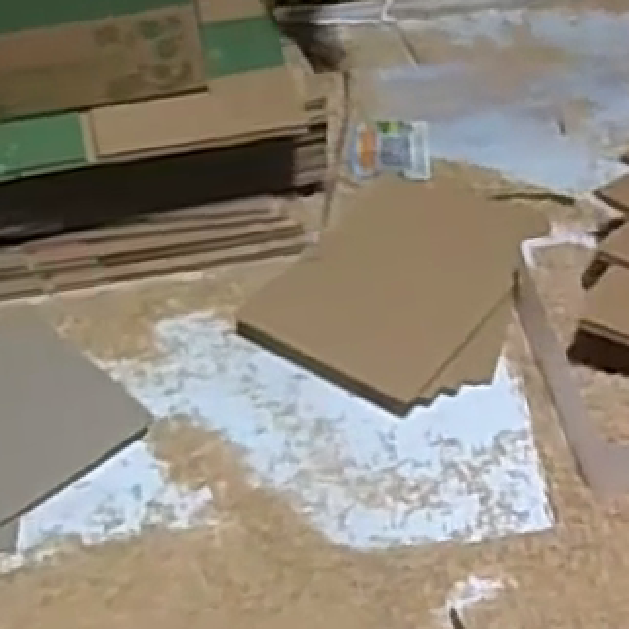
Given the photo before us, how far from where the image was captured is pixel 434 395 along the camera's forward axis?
99.2 cm

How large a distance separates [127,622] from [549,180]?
628 mm

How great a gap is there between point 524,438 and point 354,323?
188mm

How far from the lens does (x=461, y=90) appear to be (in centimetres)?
134.0

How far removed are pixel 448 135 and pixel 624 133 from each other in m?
0.198

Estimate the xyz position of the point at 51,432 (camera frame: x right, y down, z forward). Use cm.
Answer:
(-20.6, 9.3, 96.7)

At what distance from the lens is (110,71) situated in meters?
1.016

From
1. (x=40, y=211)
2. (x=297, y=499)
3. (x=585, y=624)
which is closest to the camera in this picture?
(x=585, y=624)

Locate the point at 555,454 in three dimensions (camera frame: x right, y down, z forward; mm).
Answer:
(197, 114, 946)

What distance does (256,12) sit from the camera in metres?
1.152

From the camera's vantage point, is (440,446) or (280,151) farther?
(280,151)

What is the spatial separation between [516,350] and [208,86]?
36.0 cm

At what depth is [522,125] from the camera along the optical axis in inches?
50.89

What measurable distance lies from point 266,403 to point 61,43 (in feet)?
1.117

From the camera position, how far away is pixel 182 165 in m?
1.099

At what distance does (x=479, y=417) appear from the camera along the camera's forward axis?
97.9 cm

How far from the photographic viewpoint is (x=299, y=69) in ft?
3.539

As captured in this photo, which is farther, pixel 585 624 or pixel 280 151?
pixel 280 151

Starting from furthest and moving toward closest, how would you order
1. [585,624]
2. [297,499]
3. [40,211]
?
[40,211], [297,499], [585,624]

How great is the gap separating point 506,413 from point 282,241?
0.280 metres

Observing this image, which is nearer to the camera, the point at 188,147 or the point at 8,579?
the point at 8,579

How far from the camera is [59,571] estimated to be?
880 millimetres

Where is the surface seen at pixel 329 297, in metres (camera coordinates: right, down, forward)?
(0.015, -0.015, 1.071)
